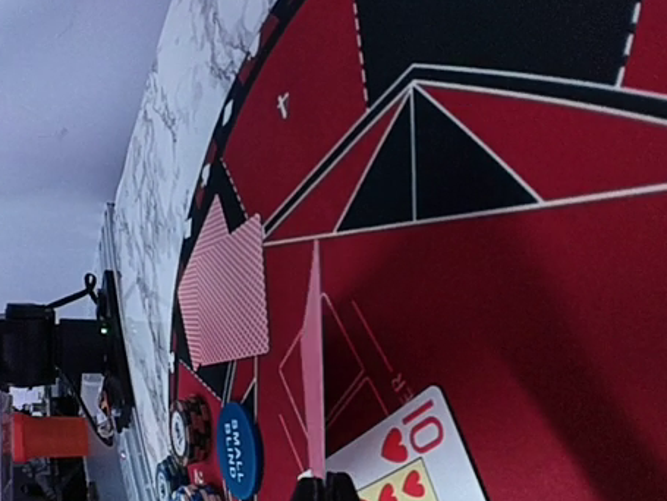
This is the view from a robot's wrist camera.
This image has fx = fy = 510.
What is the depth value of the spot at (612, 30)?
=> About 9.2 cm
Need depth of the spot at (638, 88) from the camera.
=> About 8.7 cm
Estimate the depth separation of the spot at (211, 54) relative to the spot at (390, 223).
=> About 16.7 cm
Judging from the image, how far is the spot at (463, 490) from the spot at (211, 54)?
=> About 30.2 cm
